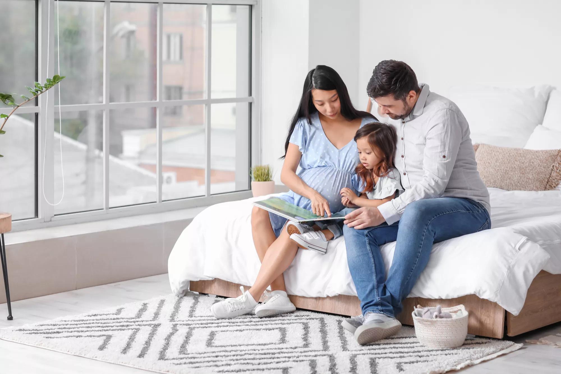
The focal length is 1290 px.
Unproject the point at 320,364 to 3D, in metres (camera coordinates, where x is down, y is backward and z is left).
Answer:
(0.59, -4.27, -0.13)

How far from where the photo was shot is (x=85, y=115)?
718 centimetres

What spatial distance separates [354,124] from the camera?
219 inches

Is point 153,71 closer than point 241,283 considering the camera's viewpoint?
No

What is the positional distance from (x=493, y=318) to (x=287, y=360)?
0.83 metres

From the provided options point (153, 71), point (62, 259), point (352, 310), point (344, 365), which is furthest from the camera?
point (153, 71)

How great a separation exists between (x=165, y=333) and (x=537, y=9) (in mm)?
3700

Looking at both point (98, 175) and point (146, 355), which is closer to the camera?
point (146, 355)

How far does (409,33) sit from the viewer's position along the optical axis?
872cm

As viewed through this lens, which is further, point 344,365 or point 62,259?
point 62,259

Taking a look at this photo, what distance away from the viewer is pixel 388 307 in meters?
4.80

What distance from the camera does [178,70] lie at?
804cm

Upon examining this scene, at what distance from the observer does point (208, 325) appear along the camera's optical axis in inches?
204

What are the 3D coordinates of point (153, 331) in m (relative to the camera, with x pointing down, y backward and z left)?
(0.56, -5.02, 0.49)

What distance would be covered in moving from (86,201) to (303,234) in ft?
7.87

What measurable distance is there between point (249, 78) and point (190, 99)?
32.4 inches

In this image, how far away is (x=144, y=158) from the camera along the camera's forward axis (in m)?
7.77

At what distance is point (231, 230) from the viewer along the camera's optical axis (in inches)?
231

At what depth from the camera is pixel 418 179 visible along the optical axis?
5.03 meters

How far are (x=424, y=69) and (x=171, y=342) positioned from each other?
4278 mm

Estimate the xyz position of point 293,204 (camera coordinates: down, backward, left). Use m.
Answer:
(0.08, -5.50, -0.06)

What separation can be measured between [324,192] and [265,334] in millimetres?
784

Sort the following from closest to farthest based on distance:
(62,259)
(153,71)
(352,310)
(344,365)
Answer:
(344,365) < (352,310) < (62,259) < (153,71)
